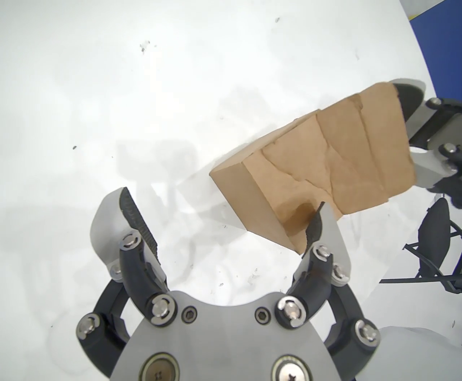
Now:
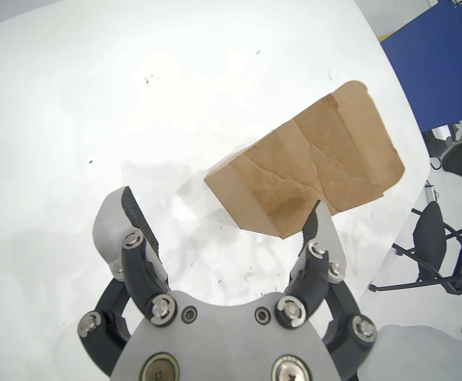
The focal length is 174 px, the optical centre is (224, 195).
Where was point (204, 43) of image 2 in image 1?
[215, 6]
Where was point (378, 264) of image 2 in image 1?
[388, 266]
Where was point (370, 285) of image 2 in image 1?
hidden
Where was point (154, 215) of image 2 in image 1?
[150, 211]
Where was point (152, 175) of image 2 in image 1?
[148, 165]
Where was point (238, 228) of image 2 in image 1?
[244, 230]
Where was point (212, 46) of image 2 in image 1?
[224, 9]
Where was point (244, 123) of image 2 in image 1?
[258, 105]
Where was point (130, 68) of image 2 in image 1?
[125, 33]
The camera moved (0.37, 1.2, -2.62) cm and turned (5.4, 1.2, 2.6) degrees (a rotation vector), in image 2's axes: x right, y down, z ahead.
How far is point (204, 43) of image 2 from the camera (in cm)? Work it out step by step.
In image 1: (215, 6)
Lens distortion: too large to triangulate
Depth ~ 22.5 cm
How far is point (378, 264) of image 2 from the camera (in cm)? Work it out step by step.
In image 1: (388, 266)
Lens distortion: too large to triangulate
Depth ~ 32.4 cm
